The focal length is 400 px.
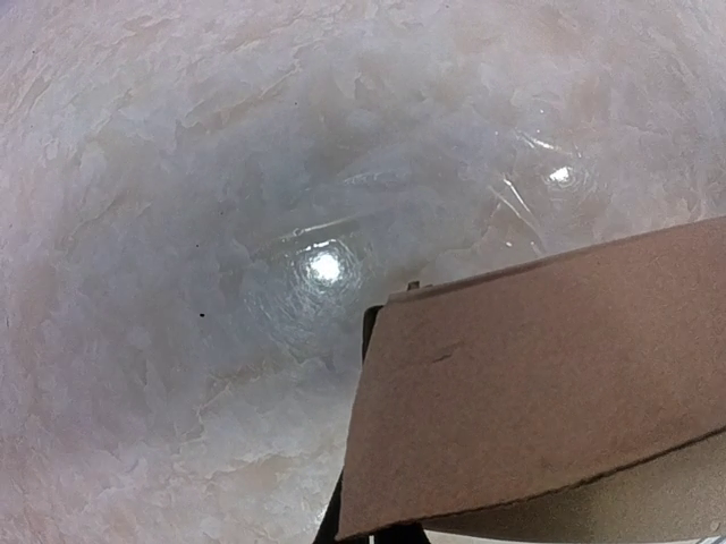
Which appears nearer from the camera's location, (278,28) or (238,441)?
(238,441)

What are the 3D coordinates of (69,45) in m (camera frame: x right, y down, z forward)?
(-0.247, -0.191, 0.234)

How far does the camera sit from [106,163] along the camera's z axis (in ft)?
0.709

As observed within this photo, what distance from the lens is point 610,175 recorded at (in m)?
0.190

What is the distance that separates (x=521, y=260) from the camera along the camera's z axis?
190mm

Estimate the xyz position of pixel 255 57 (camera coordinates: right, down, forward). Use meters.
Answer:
(-0.066, -0.131, 0.214)

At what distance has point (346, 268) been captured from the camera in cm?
19.7

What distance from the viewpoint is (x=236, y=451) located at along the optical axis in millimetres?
192

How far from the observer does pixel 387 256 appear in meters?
0.196

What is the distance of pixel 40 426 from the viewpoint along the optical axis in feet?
0.668

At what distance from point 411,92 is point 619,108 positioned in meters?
0.128

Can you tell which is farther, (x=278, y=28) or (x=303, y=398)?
(x=278, y=28)

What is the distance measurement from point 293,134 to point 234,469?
0.185m

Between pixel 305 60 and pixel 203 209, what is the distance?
4.10 inches

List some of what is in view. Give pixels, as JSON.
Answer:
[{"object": "cardboard panel", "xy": [545, 385]}]

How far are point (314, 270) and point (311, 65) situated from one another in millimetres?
120

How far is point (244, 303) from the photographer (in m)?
0.199
